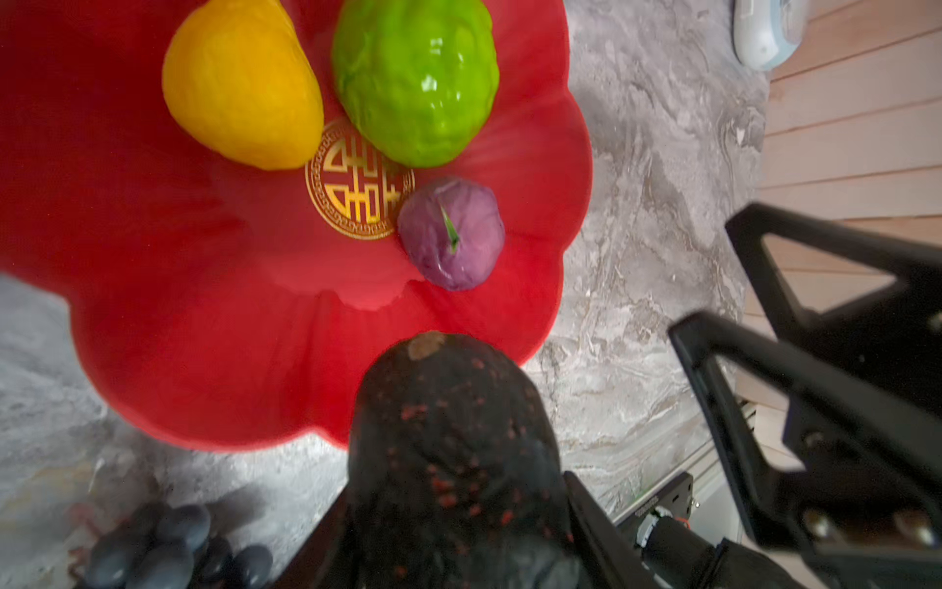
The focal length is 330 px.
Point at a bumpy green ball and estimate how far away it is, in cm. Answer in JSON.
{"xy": [413, 56], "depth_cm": 12.5}
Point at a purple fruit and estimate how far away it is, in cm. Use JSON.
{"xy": [453, 236], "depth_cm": 15.8}
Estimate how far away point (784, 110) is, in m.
0.468
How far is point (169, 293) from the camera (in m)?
0.128
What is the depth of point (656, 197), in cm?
32.8
